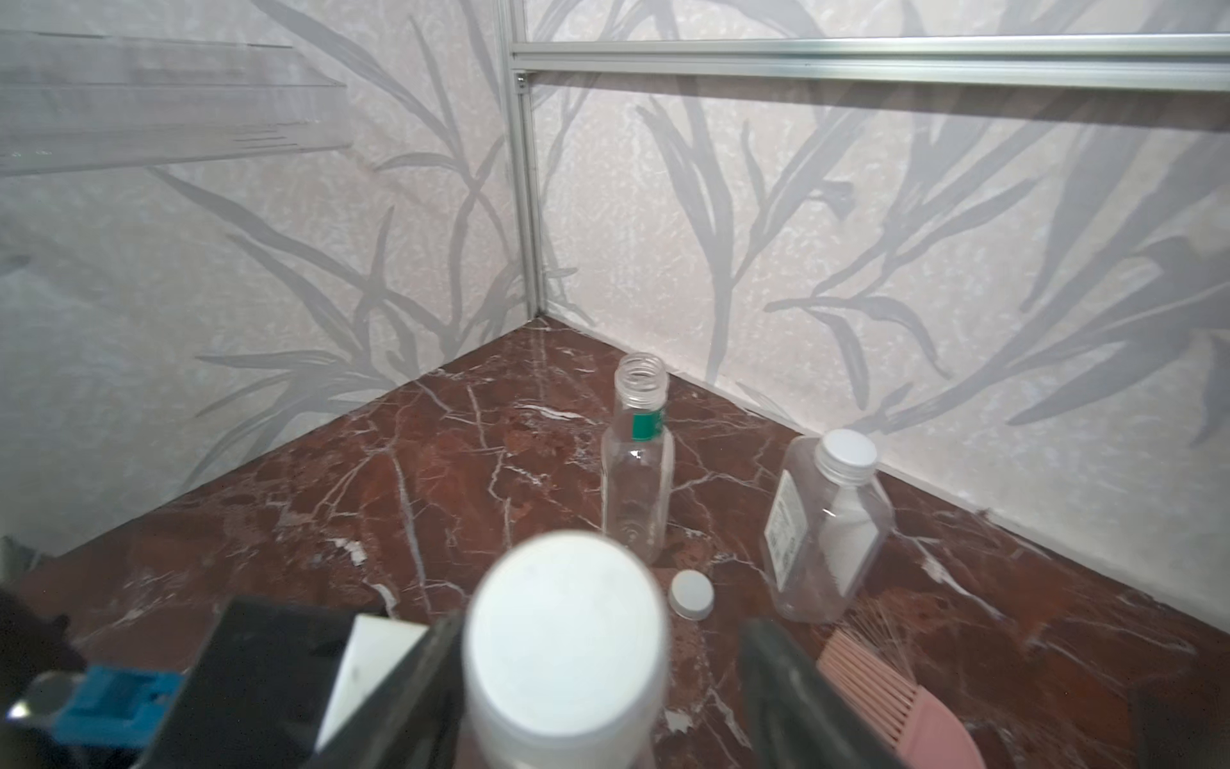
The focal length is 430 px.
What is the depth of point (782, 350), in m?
0.595
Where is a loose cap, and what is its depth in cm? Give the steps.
Pixel: (690, 595)
Edge pixels: (668, 589), (714, 600)
Size in the image = sqrt((714 - 668)^2 + (600 - 589)^2) = 47 px
True size ≈ 4.2 cm
Distance from the camera = focal length * true size / size in the image = 430 * 4.2 / 47 = 38.4 cm
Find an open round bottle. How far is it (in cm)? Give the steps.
Pixel: (636, 466)
Edge pixels: (601, 458), (674, 458)
Size in the image = 674 - 601 = 73 px
True size ≈ 6.2 cm
Distance from the camera = focal length * true size / size in the image = 430 * 6.2 / 73 = 36.5 cm
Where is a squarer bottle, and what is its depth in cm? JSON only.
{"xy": [825, 526], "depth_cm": 32.0}
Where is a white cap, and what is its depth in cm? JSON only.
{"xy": [565, 639], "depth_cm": 8.0}
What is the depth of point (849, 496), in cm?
31.4
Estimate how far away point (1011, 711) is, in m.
0.334
